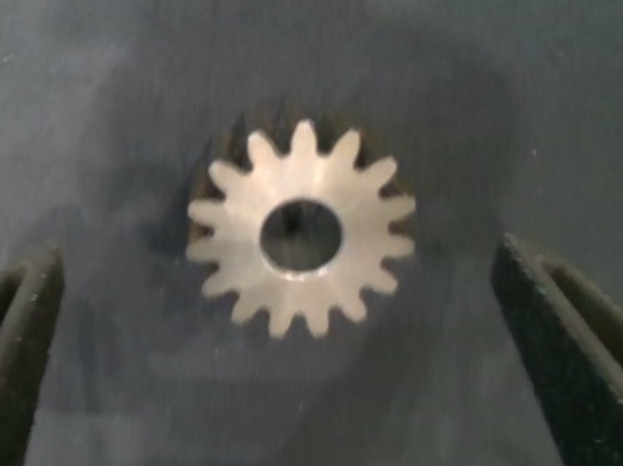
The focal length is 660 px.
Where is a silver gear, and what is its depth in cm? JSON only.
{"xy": [299, 176], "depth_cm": 11.6}
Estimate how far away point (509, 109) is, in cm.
13.2
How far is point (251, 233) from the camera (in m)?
0.121
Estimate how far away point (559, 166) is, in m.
0.137
